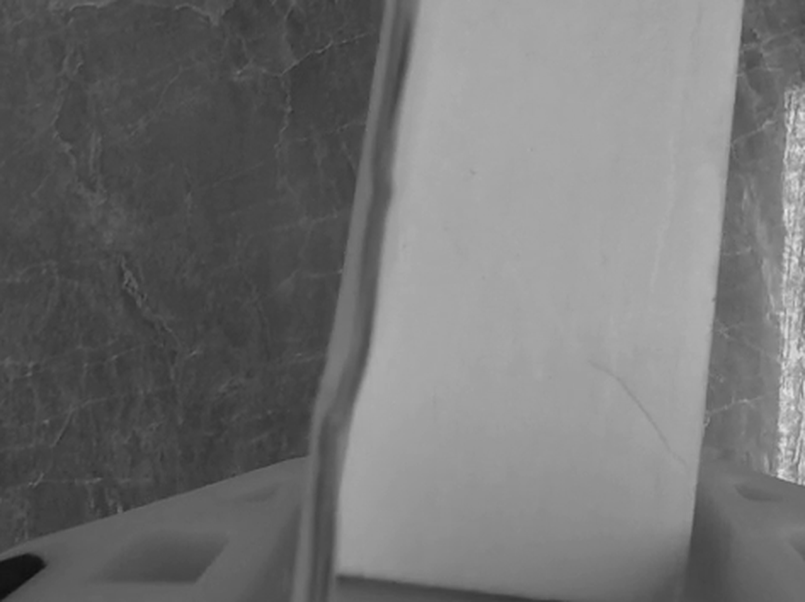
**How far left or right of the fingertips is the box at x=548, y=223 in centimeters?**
0.4 cm to the right

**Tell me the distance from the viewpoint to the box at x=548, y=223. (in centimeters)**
Approximately 7.3 cm

